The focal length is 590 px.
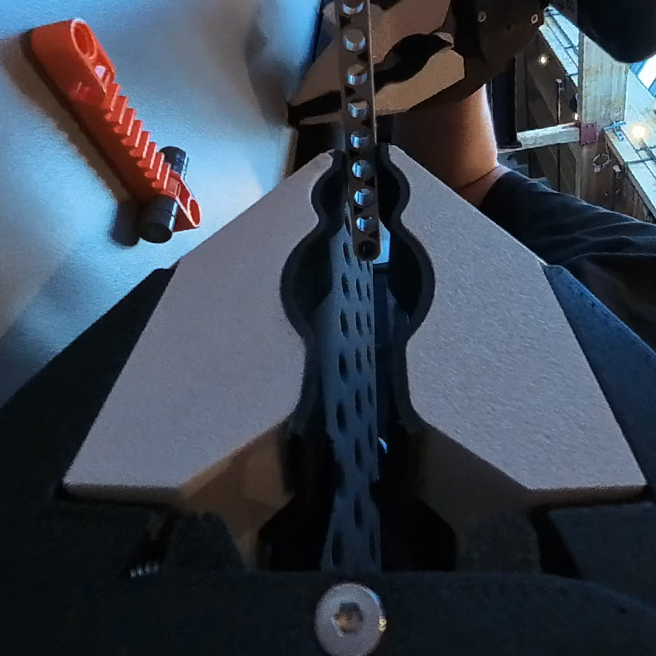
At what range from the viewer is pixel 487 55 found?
1.002 feet

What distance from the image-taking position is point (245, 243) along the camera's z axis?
101 millimetres

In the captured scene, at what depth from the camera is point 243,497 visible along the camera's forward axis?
0.246ft

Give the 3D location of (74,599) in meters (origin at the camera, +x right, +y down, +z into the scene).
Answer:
(-0.022, 0.022, 0.060)

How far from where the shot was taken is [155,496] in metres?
0.070

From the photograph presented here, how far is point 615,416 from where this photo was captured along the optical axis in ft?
0.239

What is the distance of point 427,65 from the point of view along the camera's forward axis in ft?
0.956

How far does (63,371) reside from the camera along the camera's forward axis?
0.083 m

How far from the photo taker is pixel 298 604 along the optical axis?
0.058 m

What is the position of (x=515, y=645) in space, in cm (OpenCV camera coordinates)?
(1.6, 2.5, 5.4)

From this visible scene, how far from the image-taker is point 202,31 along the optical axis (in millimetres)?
178
